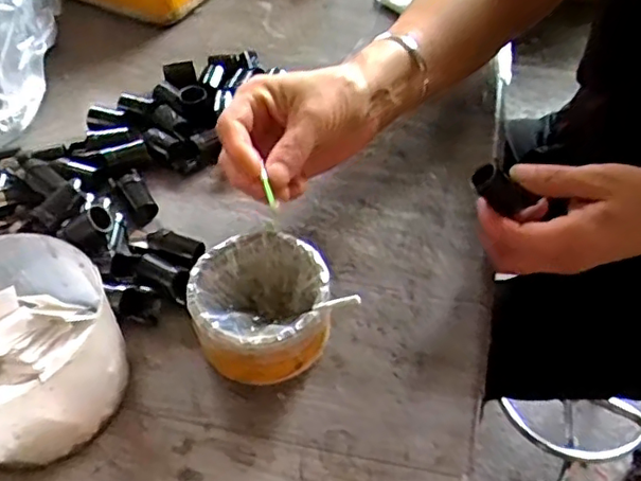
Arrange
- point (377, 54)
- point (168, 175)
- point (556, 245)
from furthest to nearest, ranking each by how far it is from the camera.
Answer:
1. point (168, 175)
2. point (377, 54)
3. point (556, 245)

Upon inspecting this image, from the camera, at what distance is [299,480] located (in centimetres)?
36.2

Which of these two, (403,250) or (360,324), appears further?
(403,250)

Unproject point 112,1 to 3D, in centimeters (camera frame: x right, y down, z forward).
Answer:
(-20.6, -23.7, 64.4)

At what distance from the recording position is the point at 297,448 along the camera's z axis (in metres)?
0.38

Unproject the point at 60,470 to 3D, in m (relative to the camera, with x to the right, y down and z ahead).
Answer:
(-0.150, 0.133, 0.367)

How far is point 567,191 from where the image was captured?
411 mm

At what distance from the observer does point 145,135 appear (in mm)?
518

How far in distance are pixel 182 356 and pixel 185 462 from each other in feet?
0.23

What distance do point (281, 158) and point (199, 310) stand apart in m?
0.11

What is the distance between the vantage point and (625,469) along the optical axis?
109.1 cm

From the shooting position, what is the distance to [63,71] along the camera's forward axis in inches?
24.10

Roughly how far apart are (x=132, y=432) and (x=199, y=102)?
11.19 inches

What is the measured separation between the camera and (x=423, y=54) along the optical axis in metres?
0.49

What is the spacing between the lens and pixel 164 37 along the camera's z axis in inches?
25.55

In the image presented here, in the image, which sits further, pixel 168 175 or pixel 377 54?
pixel 168 175

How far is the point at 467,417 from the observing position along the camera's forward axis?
38.6cm

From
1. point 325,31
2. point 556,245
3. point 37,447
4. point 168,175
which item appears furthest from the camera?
point 325,31

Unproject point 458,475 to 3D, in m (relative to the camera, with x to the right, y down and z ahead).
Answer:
(0.080, 0.136, 0.364)

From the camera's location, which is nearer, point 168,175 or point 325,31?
point 168,175

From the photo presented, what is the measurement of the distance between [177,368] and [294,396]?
78mm

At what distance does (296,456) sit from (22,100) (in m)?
0.39

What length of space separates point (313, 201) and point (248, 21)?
0.848ft
